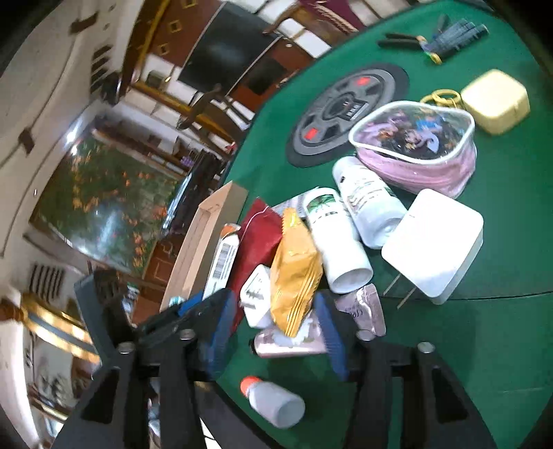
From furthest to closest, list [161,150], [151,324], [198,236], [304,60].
[161,150]
[304,60]
[198,236]
[151,324]

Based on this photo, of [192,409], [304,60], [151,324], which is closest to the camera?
[192,409]

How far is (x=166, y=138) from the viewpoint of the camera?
3070 mm

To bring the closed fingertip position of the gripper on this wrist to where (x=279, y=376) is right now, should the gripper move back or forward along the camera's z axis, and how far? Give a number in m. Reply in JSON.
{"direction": "forward", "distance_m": 0.020}

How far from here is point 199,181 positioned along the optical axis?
5.941 ft

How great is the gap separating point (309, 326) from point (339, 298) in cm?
2.8

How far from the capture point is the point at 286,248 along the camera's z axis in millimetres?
142

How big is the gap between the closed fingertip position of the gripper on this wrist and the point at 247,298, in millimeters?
66

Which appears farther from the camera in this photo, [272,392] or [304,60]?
[304,60]

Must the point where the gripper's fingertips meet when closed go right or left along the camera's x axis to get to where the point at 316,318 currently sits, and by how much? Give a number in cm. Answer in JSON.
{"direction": "right", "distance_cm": 2.8}

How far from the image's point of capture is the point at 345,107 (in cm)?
24.2

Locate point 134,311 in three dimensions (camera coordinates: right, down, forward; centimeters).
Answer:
(-187.2, 97.9, 229.9)

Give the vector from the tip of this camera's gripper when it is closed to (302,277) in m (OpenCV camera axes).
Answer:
(0.017, -0.012, 0.004)

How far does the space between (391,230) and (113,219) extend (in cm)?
338.3

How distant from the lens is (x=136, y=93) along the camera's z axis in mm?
2057

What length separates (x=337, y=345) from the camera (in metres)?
0.07

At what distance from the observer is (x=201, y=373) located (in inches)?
2.43

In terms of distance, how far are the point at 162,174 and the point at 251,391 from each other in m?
3.63

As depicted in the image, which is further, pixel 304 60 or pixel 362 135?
pixel 304 60

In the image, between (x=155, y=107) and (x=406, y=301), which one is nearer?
(x=406, y=301)

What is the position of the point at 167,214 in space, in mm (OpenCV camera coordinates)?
(-1117, -255, 2036)

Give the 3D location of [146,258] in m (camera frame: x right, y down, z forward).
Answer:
(-1.848, 0.282, 2.699)

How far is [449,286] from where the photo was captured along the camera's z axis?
0.245 ft

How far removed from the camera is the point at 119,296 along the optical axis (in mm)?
195

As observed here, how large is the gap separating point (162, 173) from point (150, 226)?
91.7cm

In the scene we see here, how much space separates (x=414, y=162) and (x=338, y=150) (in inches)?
5.27

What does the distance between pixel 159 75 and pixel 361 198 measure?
321.4 cm
